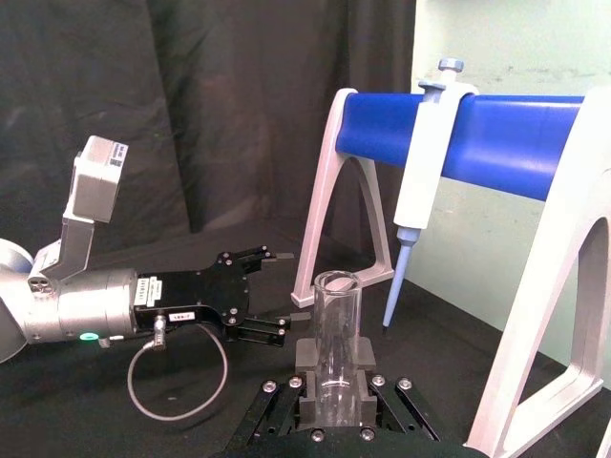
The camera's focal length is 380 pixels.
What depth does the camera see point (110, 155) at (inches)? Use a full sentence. From the viewpoint of this photo, point (110, 155) is 9.3in away.
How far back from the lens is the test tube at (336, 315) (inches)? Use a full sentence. The camera is separated from the test tube at (336, 315) by 5.4in.
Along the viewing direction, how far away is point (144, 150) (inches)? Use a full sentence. Point (144, 150) is at a depth of 26.3in.
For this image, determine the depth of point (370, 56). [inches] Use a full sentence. The depth of point (370, 56) is 29.2in.
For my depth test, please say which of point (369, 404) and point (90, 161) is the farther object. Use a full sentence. Of point (369, 404) and point (90, 161), the one farther from the camera is point (90, 161).
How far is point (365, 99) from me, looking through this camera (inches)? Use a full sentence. The photo places point (365, 99) at a depth of 16.1in.
